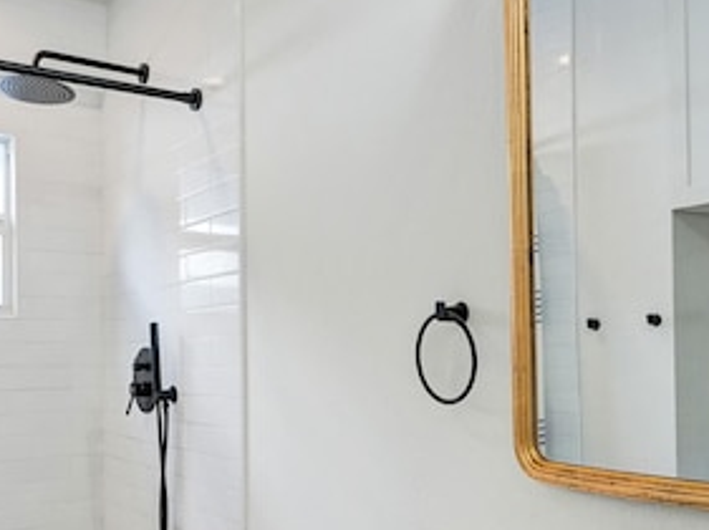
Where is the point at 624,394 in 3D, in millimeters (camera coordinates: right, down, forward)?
(396, 202, 1205)

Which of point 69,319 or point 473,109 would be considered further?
point 69,319

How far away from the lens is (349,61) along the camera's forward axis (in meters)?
1.75

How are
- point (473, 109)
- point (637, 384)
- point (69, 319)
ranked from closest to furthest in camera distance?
1. point (637, 384)
2. point (473, 109)
3. point (69, 319)

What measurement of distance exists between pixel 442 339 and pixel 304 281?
0.47 m

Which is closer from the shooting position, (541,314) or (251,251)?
(541,314)

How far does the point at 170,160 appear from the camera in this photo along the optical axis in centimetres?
243

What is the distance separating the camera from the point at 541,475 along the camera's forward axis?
126 cm

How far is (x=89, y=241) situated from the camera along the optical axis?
2.79 metres

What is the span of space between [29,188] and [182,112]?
2.44 feet

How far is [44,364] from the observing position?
2615 mm

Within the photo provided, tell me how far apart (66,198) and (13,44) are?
1.88 feet

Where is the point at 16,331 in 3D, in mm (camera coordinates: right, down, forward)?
(-1226, 239, 2569)

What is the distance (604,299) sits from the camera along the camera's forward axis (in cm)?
126

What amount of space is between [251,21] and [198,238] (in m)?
0.62

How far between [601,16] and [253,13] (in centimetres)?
106

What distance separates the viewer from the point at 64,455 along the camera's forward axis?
2.61 metres

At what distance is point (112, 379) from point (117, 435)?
0.69 ft

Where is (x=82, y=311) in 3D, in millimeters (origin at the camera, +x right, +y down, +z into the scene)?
(-1037, 176, 2739)

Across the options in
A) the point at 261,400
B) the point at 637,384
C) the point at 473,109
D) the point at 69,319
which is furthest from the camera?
the point at 69,319

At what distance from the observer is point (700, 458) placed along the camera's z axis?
43.3 inches

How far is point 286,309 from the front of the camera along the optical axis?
189 centimetres
